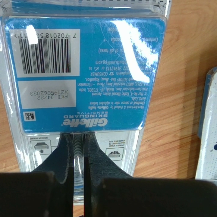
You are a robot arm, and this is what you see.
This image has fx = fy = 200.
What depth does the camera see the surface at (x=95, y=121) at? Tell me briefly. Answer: Estimated at 12.3 centimeters.
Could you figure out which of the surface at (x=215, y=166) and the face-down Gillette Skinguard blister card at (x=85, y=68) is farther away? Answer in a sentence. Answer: That's the surface at (x=215, y=166).
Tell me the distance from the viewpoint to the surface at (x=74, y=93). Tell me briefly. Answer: Looks like 11.0 centimeters.
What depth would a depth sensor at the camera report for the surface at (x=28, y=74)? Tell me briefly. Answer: 9.9 centimeters from the camera.
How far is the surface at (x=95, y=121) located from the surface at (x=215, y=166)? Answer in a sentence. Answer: That's roughly 12.7 centimeters.
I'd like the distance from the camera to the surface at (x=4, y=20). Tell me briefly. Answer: Looks like 8.5 centimeters.
